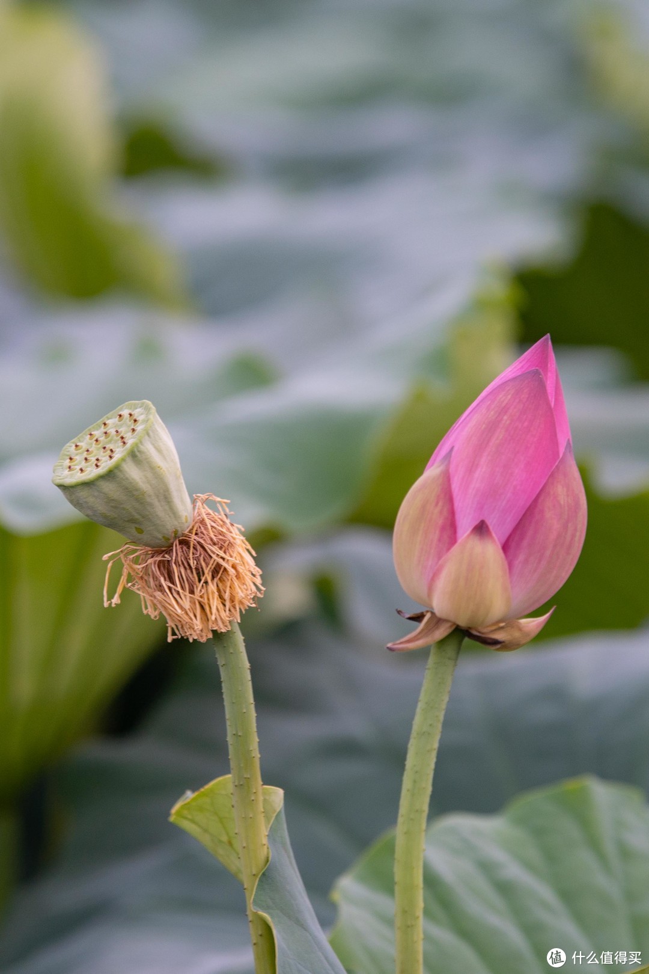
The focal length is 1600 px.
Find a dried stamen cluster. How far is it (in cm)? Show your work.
Pixel: (194, 573)
Opposite edges: (104, 601), (252, 556)
Size in pixels = sqrt((252 - 104)**2 + (601 - 556)**2) = 155 px
True size ~ 5.7 cm
Depth = focal length * true size / size in pixels = 1600 * 5.7 / 155 = 58.8 cm
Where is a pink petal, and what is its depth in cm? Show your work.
Pixel: (503, 454)
Opposite edges: (460, 536), (534, 370)
Size in pixels = sqrt((534 - 460)**2 + (536 - 370)**2) = 182 px
True size ~ 6.6 cm
Depth = focal length * true size / size in pixels = 1600 * 6.6 / 182 = 58.0 cm
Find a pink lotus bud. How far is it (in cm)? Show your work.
Pixel: (495, 510)
Opposite edges: (460, 627), (548, 338)
Size in pixels = sqrt((548 - 460)**2 + (627 - 338)**2) = 302 px
True size ~ 11.0 cm
Depth = focal length * true size / size in pixels = 1600 * 11.0 / 302 = 58.3 cm
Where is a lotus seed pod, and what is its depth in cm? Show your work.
Pixel: (127, 475)
Opposite edges: (89, 427), (173, 538)
Size in pixels = sqrt((173 - 89)**2 + (538 - 427)**2) = 139 px
True size ~ 5.0 cm
Depth = focal length * true size / size in pixels = 1600 * 5.0 / 139 = 57.6 cm
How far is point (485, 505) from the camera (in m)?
0.584
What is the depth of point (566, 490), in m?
0.581
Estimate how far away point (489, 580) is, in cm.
57.6
